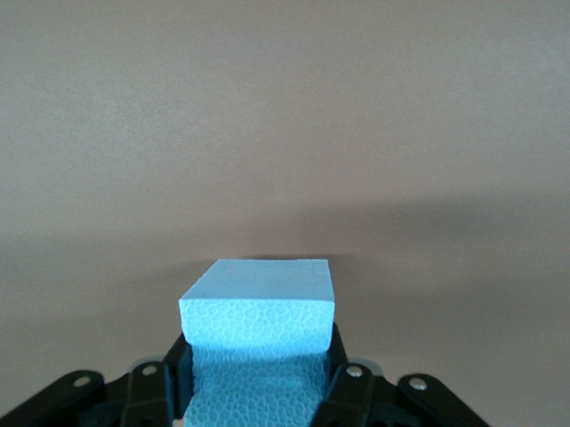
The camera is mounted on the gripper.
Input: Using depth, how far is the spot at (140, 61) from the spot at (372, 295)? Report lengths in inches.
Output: 7.9
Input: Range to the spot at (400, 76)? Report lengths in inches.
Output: 7.8
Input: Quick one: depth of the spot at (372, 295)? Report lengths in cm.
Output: 21.8
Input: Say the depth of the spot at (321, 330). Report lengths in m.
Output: 0.126
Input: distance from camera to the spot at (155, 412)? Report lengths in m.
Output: 0.090
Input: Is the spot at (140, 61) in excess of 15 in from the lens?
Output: No.
